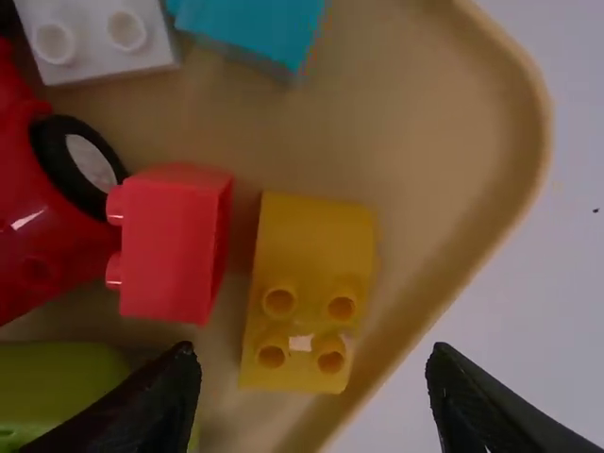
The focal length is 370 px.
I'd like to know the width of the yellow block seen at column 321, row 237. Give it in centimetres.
3.0

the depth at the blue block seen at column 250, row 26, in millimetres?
75

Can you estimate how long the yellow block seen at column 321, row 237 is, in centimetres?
5.6

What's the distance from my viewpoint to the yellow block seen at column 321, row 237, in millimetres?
96

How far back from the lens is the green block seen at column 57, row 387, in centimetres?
8.1

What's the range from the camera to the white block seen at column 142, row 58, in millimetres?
89

